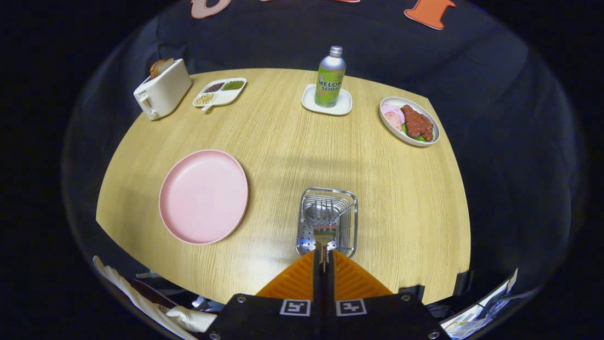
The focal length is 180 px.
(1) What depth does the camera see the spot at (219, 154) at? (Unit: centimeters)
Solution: 34.3 cm.
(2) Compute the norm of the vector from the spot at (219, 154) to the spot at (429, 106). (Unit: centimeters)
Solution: I'd say 69.9 cm.
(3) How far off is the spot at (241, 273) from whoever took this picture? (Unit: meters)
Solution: Looks like 0.245 m.
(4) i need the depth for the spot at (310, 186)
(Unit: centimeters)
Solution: It's roughly 33.8 cm from the lens.
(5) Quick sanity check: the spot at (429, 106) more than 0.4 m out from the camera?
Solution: Yes
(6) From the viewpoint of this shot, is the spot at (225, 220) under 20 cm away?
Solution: No
